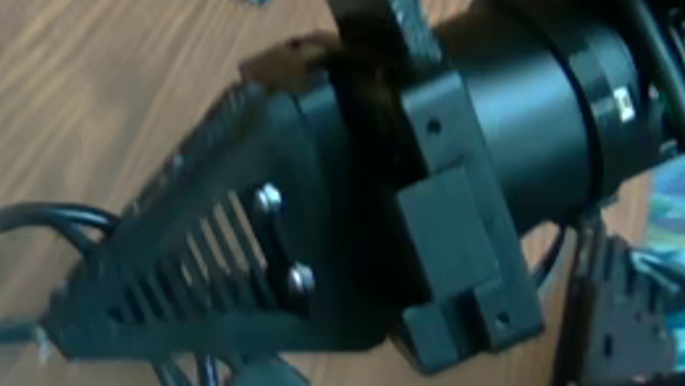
Along the camera's viewing axis, point (108, 174) is 413 mm out.
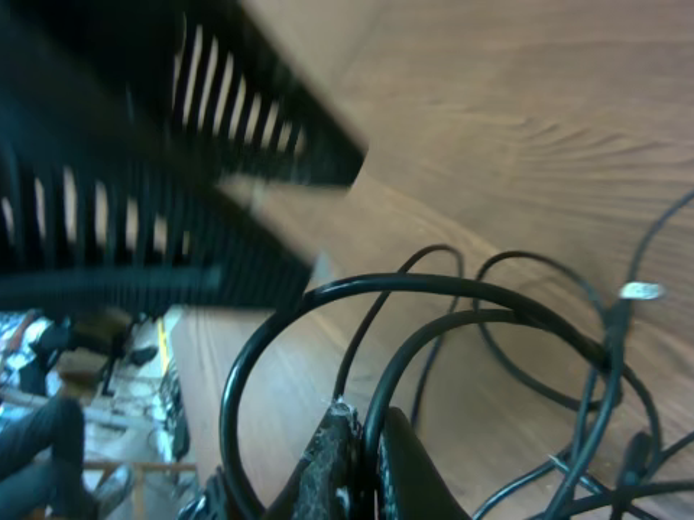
Along the camera's viewing axis, point (391, 334) is 446 mm out.
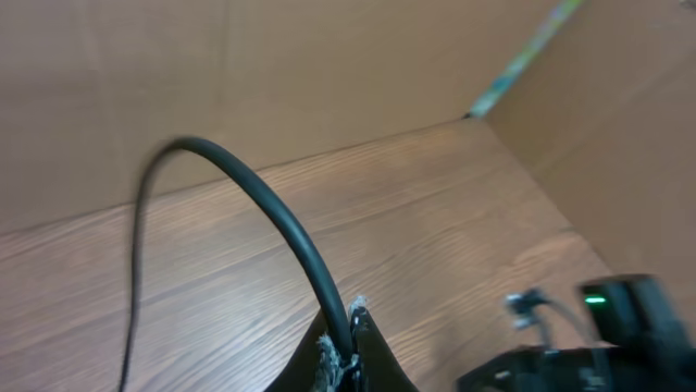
Along the camera's viewing axis, point (315, 73) is 540 mm out.
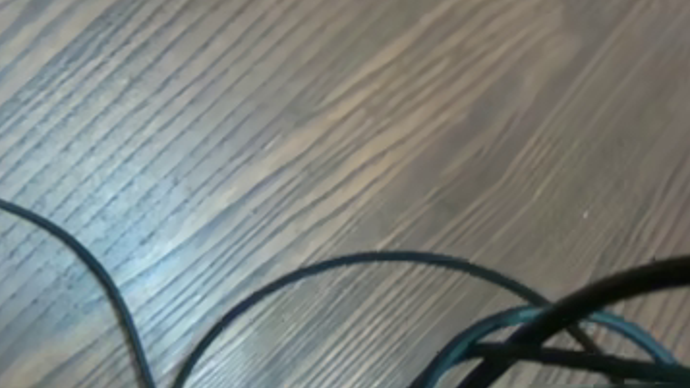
Along the camera's viewing axis, point (588, 315) is 341 mm out.
